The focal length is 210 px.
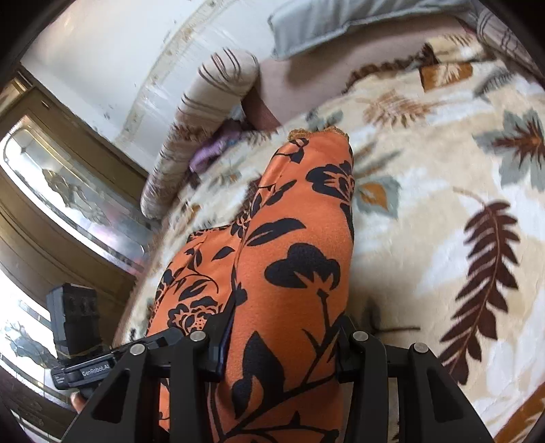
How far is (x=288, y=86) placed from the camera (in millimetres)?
438

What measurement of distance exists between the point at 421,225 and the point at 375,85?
1.203 feet

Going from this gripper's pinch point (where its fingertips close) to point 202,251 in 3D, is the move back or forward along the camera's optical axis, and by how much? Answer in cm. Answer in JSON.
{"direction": "forward", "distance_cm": 9.7}

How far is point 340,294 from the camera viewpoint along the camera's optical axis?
3.48 inches

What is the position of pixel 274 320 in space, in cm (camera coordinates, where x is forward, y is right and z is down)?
(7.8, -0.1, 3.2)

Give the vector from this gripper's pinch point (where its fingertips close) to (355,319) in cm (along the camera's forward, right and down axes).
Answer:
(2.8, 6.5, 3.0)

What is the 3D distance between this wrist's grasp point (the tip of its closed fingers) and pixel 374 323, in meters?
0.084

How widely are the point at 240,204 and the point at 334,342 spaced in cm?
36.0

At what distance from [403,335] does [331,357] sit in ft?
0.300

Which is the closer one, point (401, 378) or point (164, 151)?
point (401, 378)

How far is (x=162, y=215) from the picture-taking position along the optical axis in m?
0.854

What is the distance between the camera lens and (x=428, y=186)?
170 mm

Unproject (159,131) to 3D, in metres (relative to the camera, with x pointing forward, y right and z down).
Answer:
(0.940, -0.669, -0.620)

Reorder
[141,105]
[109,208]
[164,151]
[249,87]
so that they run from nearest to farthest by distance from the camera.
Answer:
[249,87]
[164,151]
[141,105]
[109,208]

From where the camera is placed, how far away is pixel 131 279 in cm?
92.8

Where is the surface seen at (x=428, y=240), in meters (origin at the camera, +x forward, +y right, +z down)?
(0.150, 0.134, 0.000)

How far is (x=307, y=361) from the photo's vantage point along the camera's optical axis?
0.070 meters

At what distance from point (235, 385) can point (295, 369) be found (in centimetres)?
2.3

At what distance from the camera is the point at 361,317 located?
0.155 meters

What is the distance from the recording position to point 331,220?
103mm

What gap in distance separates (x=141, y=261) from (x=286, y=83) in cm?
111.2

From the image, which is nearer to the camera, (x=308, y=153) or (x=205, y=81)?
(x=308, y=153)

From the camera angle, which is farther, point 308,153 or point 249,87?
point 249,87

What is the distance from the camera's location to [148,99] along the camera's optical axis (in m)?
0.755

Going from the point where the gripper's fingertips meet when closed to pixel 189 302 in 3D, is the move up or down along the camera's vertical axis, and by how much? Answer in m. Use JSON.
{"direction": "down", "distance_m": 0.024}

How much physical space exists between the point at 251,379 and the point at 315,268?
0.053 meters

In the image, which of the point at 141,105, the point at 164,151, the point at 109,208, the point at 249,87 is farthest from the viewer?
the point at 109,208
